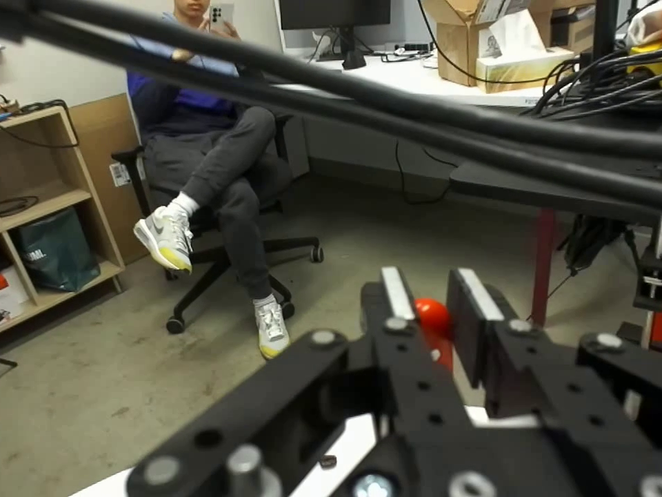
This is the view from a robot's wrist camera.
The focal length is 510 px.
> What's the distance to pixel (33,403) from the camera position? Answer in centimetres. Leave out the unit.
166.7
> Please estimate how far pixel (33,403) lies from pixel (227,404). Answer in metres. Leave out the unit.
1.901
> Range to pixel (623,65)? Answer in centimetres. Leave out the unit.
66.1
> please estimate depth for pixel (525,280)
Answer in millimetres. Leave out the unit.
1895
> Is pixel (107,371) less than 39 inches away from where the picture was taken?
No
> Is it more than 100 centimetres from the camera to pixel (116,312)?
Yes
